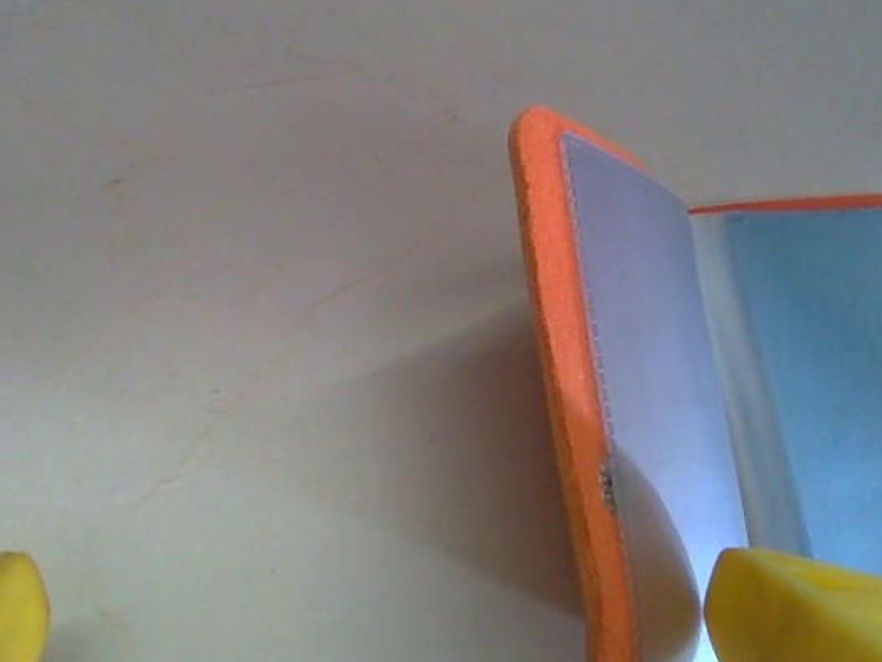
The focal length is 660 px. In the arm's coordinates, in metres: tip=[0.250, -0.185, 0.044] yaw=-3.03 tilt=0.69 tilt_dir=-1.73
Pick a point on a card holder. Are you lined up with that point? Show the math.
Card holder: pixel (640, 389)
Spot straight below the gripper: (339, 562)
Offset right in the picture ~ 0.039 m
Offset up in the picture ~ 0.028 m
Picture right, in the arm's axes = (cos(yaw), sin(yaw)) = (cos(-3.03), sin(-3.03)) = (-0.994, -0.111)
Picture up, in the arm's axes = (-sin(yaw), cos(yaw)) = (0.111, -0.994)
Move = offset right * picture right + offset up * picture up = 0.039 * (-0.994, -0.111) + 0.028 * (0.111, -0.994) = (-0.036, -0.032) m
Target = tip + move = (0.250, -0.185) + (-0.036, -0.032) = (0.214, -0.217) m
Length of the move = sqrt((-0.036)**2 + (-0.032)**2) = 0.048 m
Lined up (within 0.02 m)? 0.048 >= 0.02, so no
